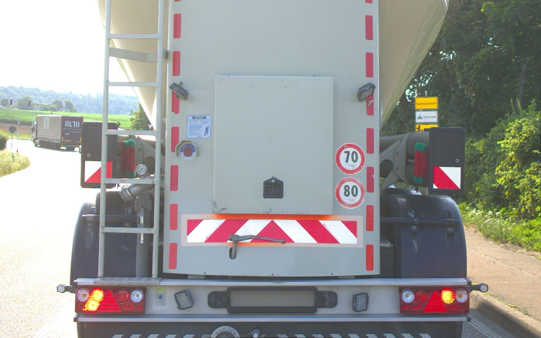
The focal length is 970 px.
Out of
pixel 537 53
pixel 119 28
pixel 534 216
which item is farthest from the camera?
pixel 537 53

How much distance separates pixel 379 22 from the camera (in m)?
6.19

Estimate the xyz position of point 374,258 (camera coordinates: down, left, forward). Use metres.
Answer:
(0.57, -0.65, 5.91)

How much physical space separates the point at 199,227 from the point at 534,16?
19.8m

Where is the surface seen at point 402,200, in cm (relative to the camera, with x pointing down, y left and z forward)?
(28, -108, 774)

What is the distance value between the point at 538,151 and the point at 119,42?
12931 millimetres

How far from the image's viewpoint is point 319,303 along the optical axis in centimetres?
591

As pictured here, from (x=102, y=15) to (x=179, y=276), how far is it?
1.93 meters

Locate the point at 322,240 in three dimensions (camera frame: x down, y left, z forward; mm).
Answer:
(453, -330, 5876)

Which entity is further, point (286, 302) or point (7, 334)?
point (7, 334)

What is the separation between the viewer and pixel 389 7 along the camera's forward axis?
620 cm

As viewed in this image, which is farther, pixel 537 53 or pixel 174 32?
pixel 537 53

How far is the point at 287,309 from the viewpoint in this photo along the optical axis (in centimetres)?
592

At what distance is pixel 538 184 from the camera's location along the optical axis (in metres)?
17.4

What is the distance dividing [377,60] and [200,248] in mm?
1672

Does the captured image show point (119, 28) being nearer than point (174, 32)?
No

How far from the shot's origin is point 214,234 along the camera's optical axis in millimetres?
5855

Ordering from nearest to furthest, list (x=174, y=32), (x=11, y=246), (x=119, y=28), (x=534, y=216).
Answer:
(x=174, y=32), (x=119, y=28), (x=11, y=246), (x=534, y=216)

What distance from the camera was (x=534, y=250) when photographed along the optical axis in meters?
14.2

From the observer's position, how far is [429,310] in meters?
5.83

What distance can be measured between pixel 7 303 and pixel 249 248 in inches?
178

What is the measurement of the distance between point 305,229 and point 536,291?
16.8 ft

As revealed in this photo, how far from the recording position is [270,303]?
5.85 metres
